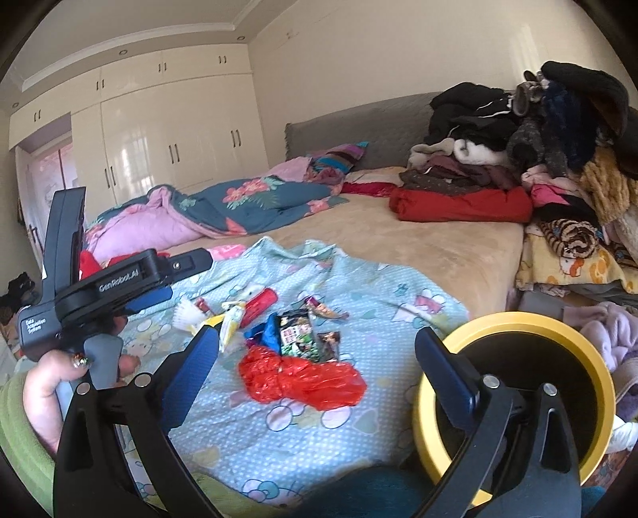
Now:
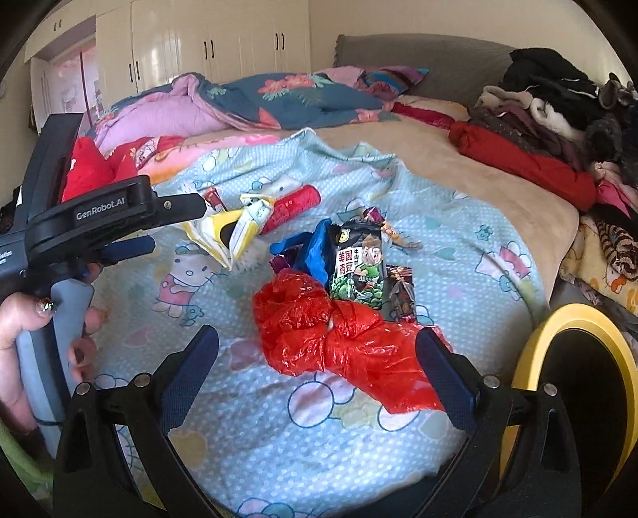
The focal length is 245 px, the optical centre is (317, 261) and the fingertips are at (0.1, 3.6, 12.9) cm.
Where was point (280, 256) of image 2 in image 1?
[250, 339]
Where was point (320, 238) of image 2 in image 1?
[270, 325]
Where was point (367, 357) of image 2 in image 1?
[302, 383]
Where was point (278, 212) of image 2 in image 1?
[249, 311]
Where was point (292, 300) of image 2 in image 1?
[257, 360]
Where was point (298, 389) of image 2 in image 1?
[271, 411]
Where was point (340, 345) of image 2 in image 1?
[286, 379]
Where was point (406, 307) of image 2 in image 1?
[331, 355]
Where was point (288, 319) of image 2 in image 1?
[256, 369]
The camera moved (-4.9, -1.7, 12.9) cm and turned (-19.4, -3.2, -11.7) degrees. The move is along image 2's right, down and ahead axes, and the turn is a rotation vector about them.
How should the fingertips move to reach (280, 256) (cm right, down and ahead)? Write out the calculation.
Same point in image 1: (250, 339)
Lens distortion: too large to triangulate
Estimated depth ≈ 18.8 cm
Right of the camera = (x − centre x) × depth / focal length = (280 − 317) × 18.8 / 245 = -2.8 cm
Down from the camera = (y − centre y) × depth / focal length = (256 − 261) × 18.8 / 245 = -0.4 cm
Offset = (right, down, depth) − fingertips = (-2.8, -0.4, 18.8) − (0.1, 3.6, 12.9) = (-2.9, -4.0, 5.9) cm
Is that point where the fingertips would close? no
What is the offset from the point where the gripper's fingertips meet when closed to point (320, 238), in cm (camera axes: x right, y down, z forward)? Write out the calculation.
Same point in image 1: (270, 325)
Lens distortion: too large to triangulate
Estimated depth ≈ 18.0 cm
Right of the camera = (x − centre x) × depth / focal length = (320 − 317) × 18.0 / 245 = 0.2 cm
Down from the camera = (y − centre y) × depth / focal length = (238 − 261) × 18.0 / 245 = -1.7 cm
Offset = (right, down, depth) − fingertips = (0.2, -1.7, 18.0) − (0.1, 3.6, 12.9) = (0.1, -5.3, 5.1) cm
Is that point where the fingertips would close? no
